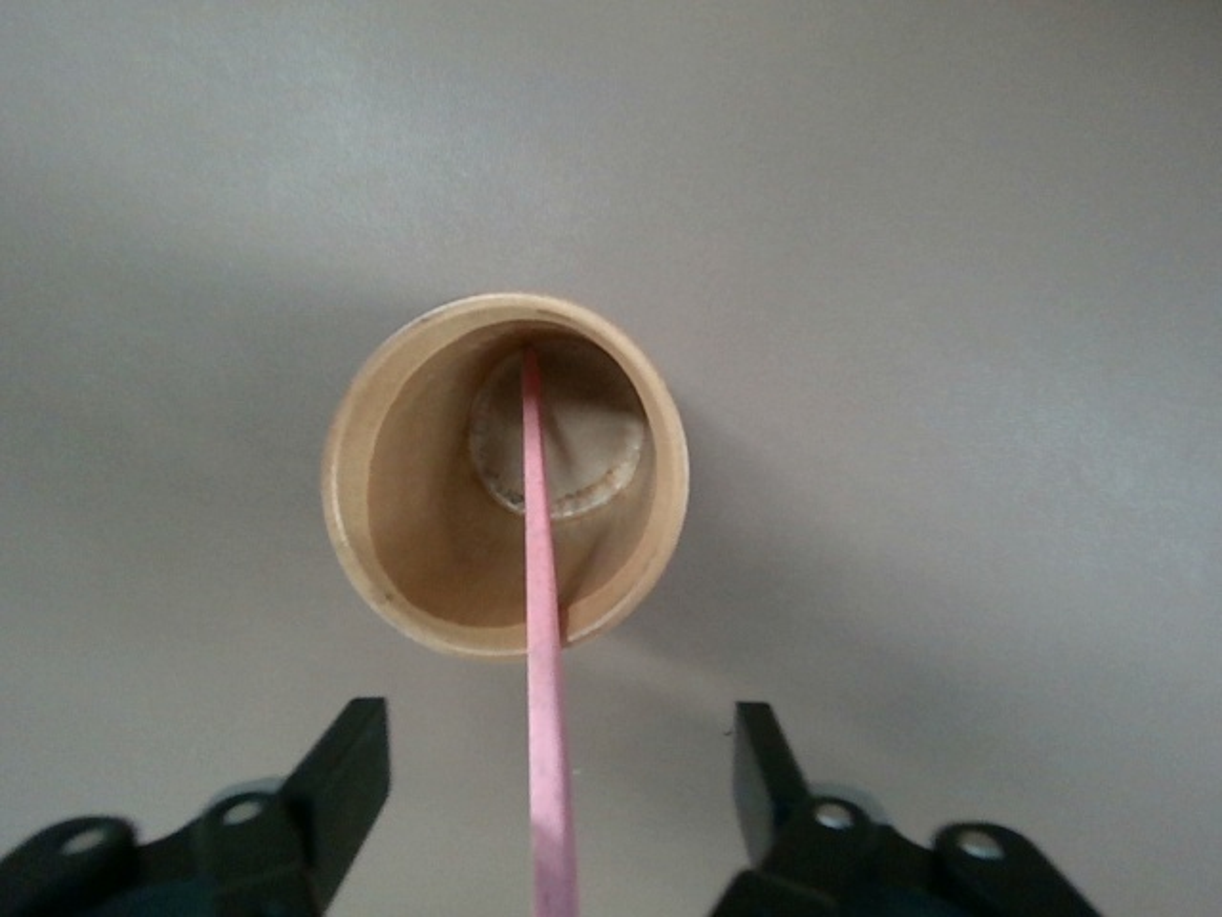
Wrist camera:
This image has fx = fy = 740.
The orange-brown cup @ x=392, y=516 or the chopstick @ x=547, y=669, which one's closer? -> The chopstick is the nearer one.
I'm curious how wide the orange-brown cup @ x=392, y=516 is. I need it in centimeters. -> Around 7.9 cm, I'd say.
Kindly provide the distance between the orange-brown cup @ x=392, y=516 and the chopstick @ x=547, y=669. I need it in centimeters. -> Straight line: 5.9 cm.
